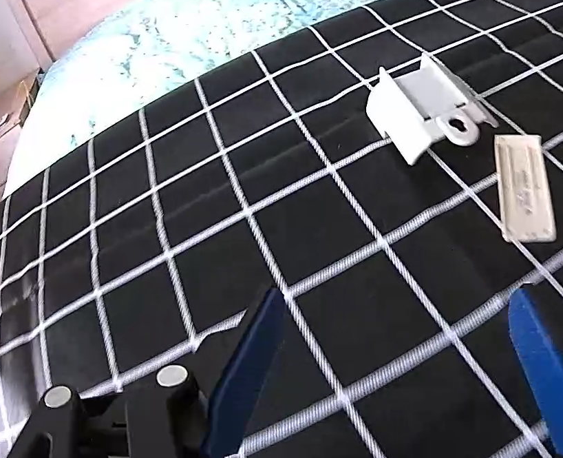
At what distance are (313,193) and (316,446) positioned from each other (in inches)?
4.69

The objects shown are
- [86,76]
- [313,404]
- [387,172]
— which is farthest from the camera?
[86,76]

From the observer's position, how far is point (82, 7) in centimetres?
144.2

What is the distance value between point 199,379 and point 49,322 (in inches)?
7.27

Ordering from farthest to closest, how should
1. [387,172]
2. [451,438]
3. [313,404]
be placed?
[387,172] > [313,404] > [451,438]

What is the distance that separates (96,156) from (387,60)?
0.722 feet

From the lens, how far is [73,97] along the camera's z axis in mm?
1099

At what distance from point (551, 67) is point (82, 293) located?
0.31 metres

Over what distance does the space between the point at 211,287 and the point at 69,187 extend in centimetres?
16.0

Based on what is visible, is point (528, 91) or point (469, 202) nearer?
point (469, 202)

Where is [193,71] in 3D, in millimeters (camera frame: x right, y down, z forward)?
(-213, -343, 899)

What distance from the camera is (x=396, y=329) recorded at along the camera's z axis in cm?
15.9

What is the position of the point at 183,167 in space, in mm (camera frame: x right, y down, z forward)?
(-61, -36, 253)

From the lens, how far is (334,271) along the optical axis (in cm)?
18.3

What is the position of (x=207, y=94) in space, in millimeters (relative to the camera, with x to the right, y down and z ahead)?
(-57, -94, 292)

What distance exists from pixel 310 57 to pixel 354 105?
0.07m

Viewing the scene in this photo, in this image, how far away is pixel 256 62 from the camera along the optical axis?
296 mm

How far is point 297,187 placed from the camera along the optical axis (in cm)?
21.6

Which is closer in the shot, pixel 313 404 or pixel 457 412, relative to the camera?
pixel 457 412

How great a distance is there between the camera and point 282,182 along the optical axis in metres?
0.22

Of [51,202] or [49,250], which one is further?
[51,202]

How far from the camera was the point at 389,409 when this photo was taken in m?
0.14

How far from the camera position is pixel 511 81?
0.697ft
